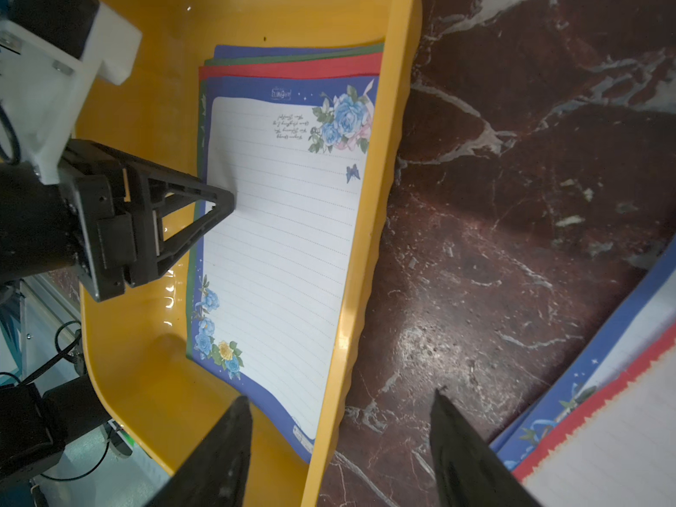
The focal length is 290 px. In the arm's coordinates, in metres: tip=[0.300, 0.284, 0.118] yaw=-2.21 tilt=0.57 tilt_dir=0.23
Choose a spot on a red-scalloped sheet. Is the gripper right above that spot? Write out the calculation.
Red-scalloped sheet: at (670, 415)
Where the gripper would land: (412, 312)
Error right in the picture: about 0.122 m
Error up in the picture: about -0.027 m
Picture right, in the arm's axes = (cos(yaw), sin(yaw)) = (cos(-2.21), sin(-2.21)) = (-0.597, -0.803)
Picture up, in the arm's axes = (-sin(yaw), cos(yaw)) = (0.803, -0.597)
Move = error right * picture right + error up * picture up = 0.122 * (-0.597, -0.803) + (-0.027) * (0.803, -0.597) = (-0.095, -0.082) m
New position = tip + move = (0.300, 0.284) + (-0.095, -0.082) = (0.205, 0.202) m
Distance to move = sqrt((-0.095)^2 + (-0.082)^2) = 0.125 m
Lined up (within 0.02 m)? 0.125 >= 0.02, so no
